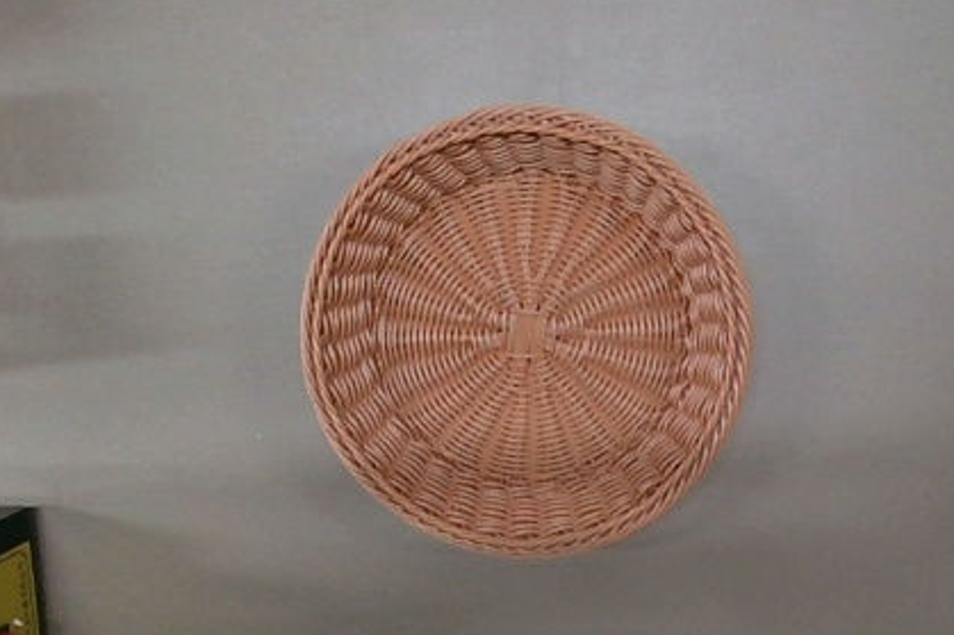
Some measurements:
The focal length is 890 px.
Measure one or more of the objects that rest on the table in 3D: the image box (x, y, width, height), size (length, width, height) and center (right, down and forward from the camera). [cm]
1. brown wicker basket: [303, 107, 448, 448], [28.6, 28.3, 4.8], [3.3, 1.2, 60.0] cm

